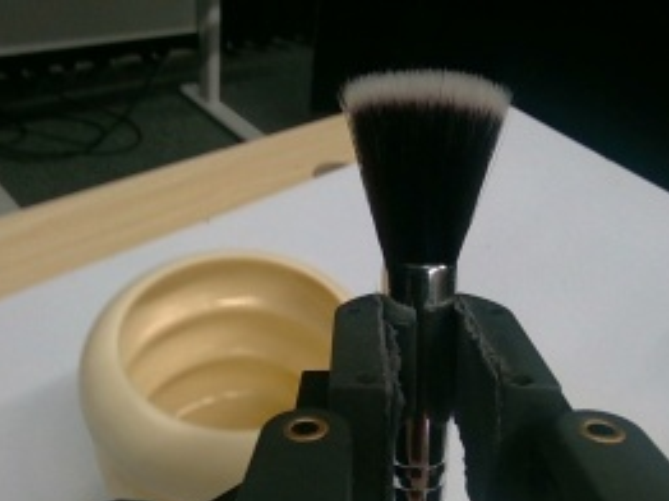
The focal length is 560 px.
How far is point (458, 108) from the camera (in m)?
0.07
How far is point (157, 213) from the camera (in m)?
0.41
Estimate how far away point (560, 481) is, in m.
0.07
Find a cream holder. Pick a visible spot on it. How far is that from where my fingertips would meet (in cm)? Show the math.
Where the fingertips would meet: pixel (417, 344), depth ≈ 11.4 cm
Cream holder: pixel (210, 336), depth ≈ 24.0 cm
Forward = object depth - fingertip depth = 24.0 - 11.4 = 12.6 cm
Right of the fingertips ≈ -7.9 cm
Down from the fingertips ≈ 0.5 cm
Total distance = sqrt(forward^2 + right^2 + down^2) = sqrt(12.6^2 + (-7.9)^2 + 0.5^2) = 14.9 cm
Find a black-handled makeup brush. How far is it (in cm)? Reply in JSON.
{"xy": [425, 113], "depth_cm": 7.5}
